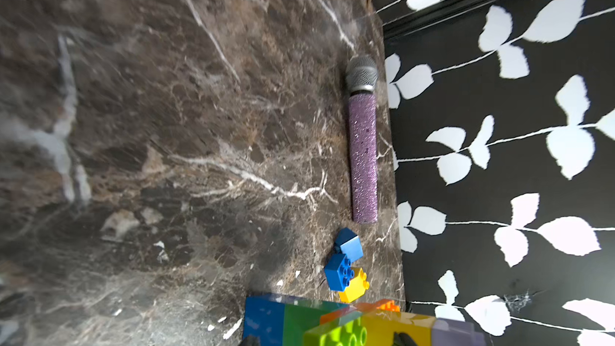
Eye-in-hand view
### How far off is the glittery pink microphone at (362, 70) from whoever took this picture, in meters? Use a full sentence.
The distance between the lens and the glittery pink microphone at (362, 70) is 0.368 m.

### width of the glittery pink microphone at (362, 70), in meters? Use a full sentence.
Side to side, the width of the glittery pink microphone at (362, 70) is about 0.040 m.

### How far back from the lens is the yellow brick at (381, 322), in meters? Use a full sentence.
The yellow brick at (381, 322) has a depth from the camera of 0.126 m.

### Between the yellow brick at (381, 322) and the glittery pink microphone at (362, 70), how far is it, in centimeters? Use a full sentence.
The glittery pink microphone at (362, 70) and the yellow brick at (381, 322) sit about 34.3 cm from each other.

